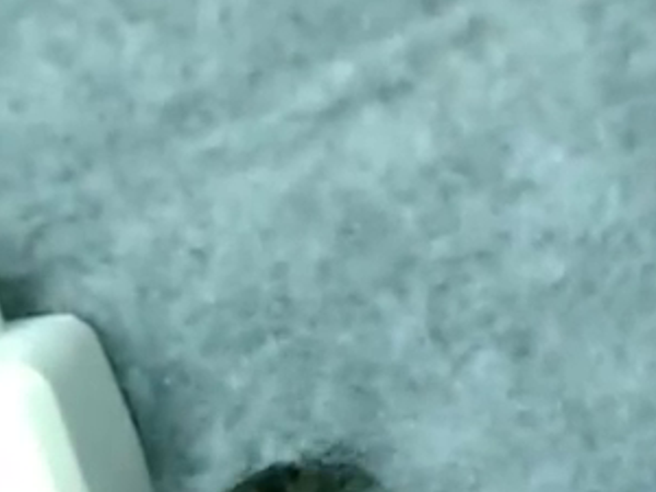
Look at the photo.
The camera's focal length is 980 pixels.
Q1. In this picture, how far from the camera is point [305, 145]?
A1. 4.1 in.

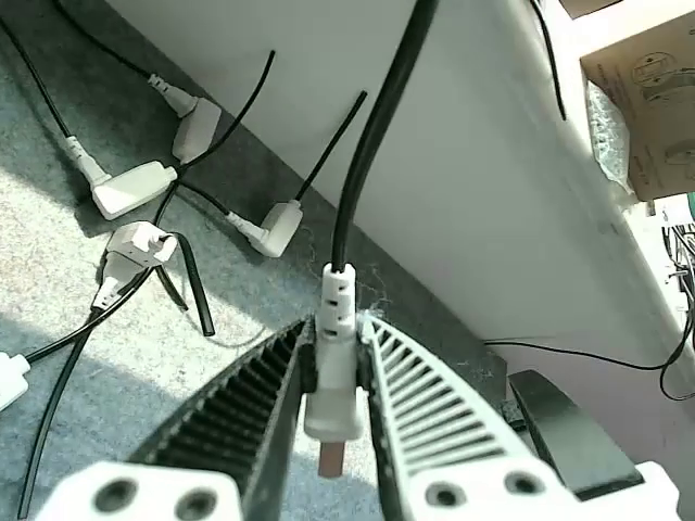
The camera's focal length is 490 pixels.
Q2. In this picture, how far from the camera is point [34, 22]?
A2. 13.5 in.

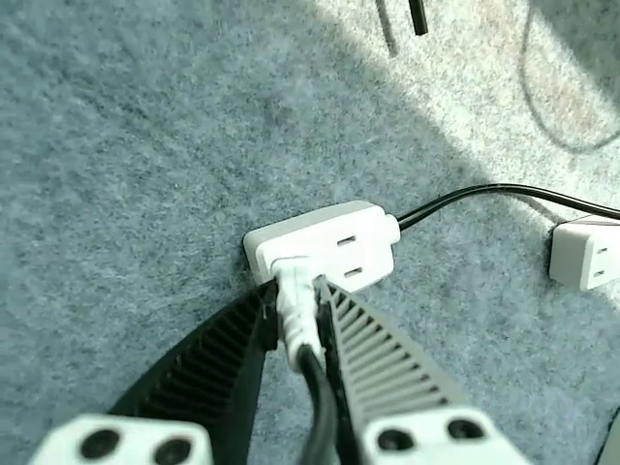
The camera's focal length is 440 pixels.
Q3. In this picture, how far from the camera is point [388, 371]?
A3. 3.6 in.

